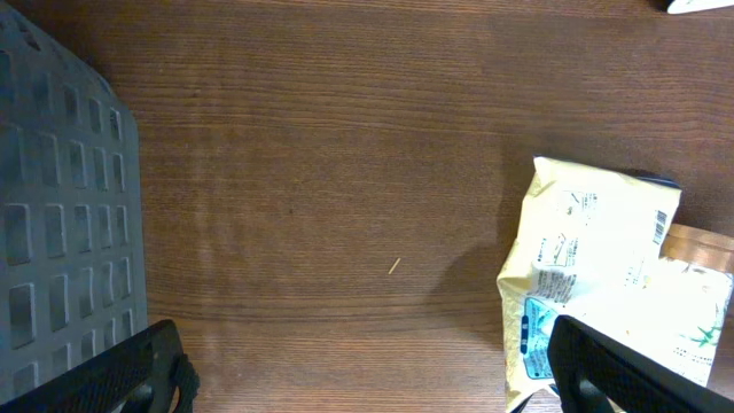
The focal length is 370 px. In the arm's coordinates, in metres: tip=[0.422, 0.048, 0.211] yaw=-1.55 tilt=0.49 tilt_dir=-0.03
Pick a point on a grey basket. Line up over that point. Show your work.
Grey basket: at (72, 275)
Going straight down, the gripper lands at: (361, 255)
Error right in the image: about -0.170 m
Error up in the image: about -0.004 m
Image right, in the arm's axes = (cos(yaw), sin(yaw)) = (cos(-1.55), sin(-1.55)) = (0.021, -1.000)
Image up, in the arm's axes = (-sin(yaw), cos(yaw)) = (1.000, 0.021)
Move = error right * image right + error up * image up = -0.170 * (0.021, -1.000) + (-0.004) * (1.000, 0.021) = (-0.008, 0.170) m
Target = tip + move = (0.422, 0.048) + (-0.008, 0.170) = (0.414, 0.218) m
Distance to move = sqrt((-0.008)^2 + 0.170^2) = 0.170 m
Already lined up (within 0.02 m)? 0.170 >= 0.02, so no
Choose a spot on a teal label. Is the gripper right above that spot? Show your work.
Teal label: at (539, 319)
Going straight down, the gripper lands at: (361, 255)
Error right in the image: about 0.133 m
Error up in the image: about -0.044 m
Image right, in the arm's axes = (cos(yaw), sin(yaw)) = (cos(-1.55), sin(-1.55)) = (0.021, -1.000)
Image up, in the arm's axes = (-sin(yaw), cos(yaw)) = (1.000, 0.021)
Move = error right * image right + error up * image up = 0.133 * (0.021, -1.000) + (-0.044) * (1.000, 0.021) = (-0.041, -0.134) m
Target = tip + move = (0.422, 0.048) + (-0.041, -0.134) = (0.381, -0.086) m
Distance to move = sqrt((-0.041)^2 + (-0.134)^2) = 0.140 m
Lined up (within 0.02 m)? 0.140 >= 0.02, so no
